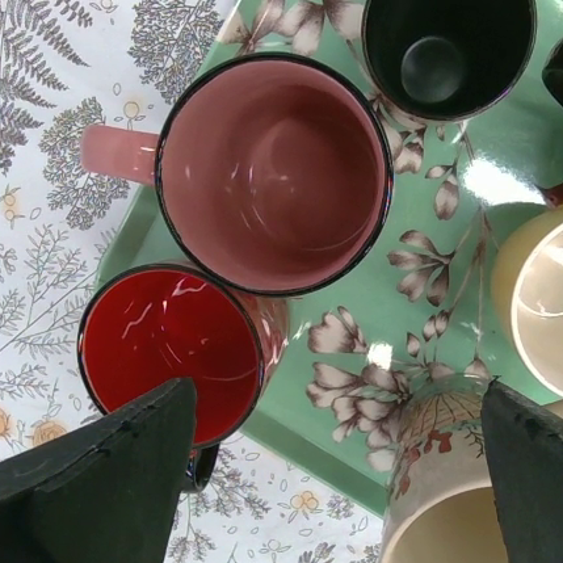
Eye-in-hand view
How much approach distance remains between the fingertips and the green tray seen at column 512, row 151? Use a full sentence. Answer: For the fingertips to be even with the green tray, the arm must advance 7.3 inches.
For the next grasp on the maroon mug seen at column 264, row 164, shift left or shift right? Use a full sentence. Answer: For alignment with the maroon mug seen at column 264, row 164, the direction of travel is left.
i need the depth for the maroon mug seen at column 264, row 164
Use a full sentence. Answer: The picture puts the maroon mug seen at column 264, row 164 at a depth of 12.3 inches.
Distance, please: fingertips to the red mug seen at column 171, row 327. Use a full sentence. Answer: The distance from the fingertips to the red mug seen at column 171, row 327 is 8.3 inches.
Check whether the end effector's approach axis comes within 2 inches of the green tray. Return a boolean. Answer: False
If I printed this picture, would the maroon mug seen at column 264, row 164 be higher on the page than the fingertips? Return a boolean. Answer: True.
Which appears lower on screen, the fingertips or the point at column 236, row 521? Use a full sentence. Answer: In the image, the point at column 236, row 521 appears lower than the fingertips.
